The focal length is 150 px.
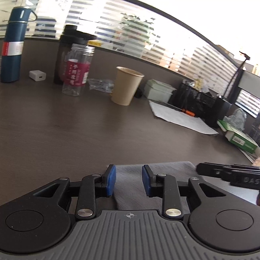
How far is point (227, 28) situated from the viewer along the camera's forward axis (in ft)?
8.395

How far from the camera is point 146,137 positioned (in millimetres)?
302

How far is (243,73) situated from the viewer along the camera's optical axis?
0.654m

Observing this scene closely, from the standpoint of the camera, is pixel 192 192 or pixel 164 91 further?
pixel 164 91

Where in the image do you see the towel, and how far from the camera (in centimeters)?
(130, 180), 19.0 centimeters

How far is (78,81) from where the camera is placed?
1.138 feet

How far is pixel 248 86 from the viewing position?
627mm

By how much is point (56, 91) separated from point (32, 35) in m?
0.271

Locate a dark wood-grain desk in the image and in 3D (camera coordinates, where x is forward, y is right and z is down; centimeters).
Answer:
[50,128], at (22.7, -13.3, -0.4)

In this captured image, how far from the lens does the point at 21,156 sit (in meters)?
0.157

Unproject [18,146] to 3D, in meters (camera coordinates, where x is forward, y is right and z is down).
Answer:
(0.167, -0.157, 0.022)

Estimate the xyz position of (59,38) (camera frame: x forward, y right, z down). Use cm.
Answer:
(40.5, -24.4, -31.9)

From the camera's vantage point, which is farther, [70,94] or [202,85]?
[202,85]

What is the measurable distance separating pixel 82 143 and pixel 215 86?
73.5 centimetres

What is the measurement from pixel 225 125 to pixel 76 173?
0.524 metres

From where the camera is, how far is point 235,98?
2.361ft

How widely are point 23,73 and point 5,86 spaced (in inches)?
5.67

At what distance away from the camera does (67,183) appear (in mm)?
85

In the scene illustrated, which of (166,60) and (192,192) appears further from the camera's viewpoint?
(166,60)
